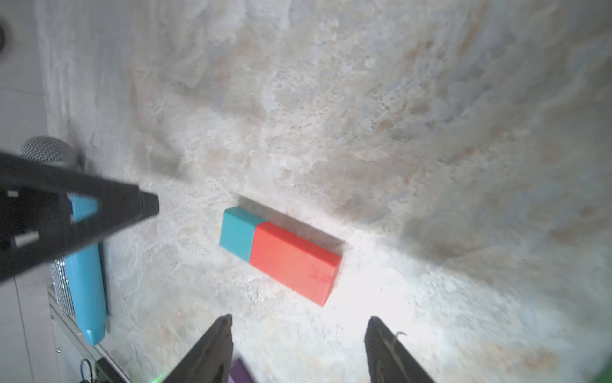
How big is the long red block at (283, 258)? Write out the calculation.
Actual span ≈ 6.2 cm
Edge pixels: (252, 243), (333, 282)
Apparent span = √((333 − 252)² + (282 − 243)²) = 90 px
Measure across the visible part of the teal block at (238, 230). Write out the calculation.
Actual span ≈ 3.2 cm
Edge pixels: (230, 251), (246, 211)
Apparent span = √((246 − 230)² + (251 − 211)²) = 43 px
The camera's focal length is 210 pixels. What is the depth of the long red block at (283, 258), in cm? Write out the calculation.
Depth = focal length × actual span ÷ apparent span = 210 × 6.2 ÷ 90 = 14.5 cm
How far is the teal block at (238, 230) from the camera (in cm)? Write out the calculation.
Depth = focal length × actual span ÷ apparent span = 210 × 3.2 ÷ 43 = 15.6 cm
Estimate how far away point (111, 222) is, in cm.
13.2
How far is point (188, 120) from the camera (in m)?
0.19
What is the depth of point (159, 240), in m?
0.24
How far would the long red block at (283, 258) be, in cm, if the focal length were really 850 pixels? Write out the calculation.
Depth = focal length × actual span ÷ apparent span = 850 × 6.2 ÷ 90 = 58.6 cm
